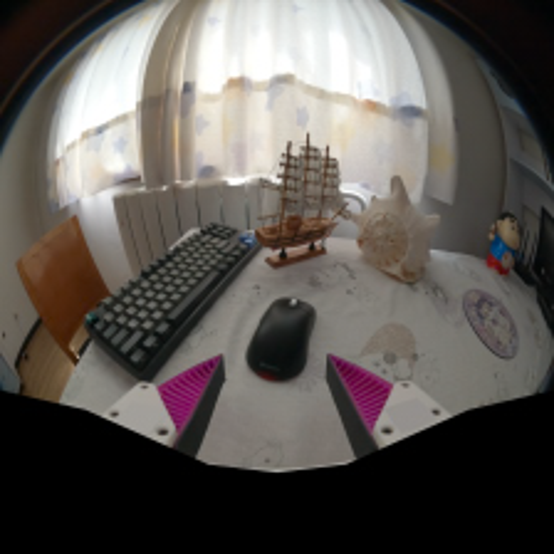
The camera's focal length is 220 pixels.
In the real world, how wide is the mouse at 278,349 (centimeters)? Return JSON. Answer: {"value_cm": 5.9}
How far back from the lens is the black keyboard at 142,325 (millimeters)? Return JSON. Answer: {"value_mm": 217}
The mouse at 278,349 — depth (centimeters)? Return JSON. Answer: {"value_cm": 22.3}
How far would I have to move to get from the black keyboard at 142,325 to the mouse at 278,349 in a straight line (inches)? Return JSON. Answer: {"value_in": 6.4}
